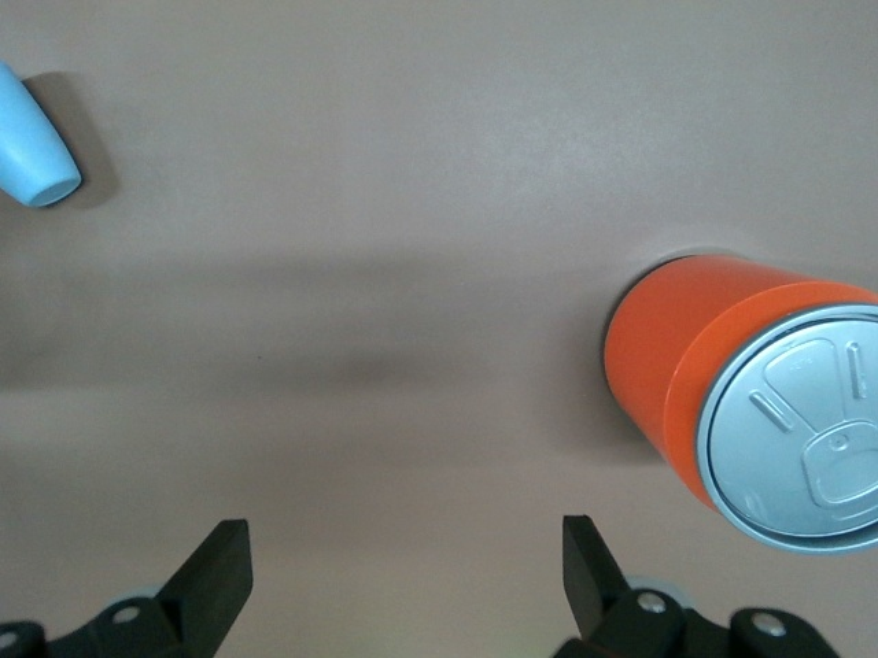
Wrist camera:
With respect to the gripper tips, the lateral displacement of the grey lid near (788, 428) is 8.8 inches to the right.
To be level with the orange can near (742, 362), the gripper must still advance 6.0 inches.
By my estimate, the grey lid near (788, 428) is 12.7 inches from the camera.
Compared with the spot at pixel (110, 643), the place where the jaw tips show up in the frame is higher.
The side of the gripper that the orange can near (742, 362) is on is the right.
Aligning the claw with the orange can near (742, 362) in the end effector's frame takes 7.6 inches to the right and 0.9 inches up.
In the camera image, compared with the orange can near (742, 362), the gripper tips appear lower.
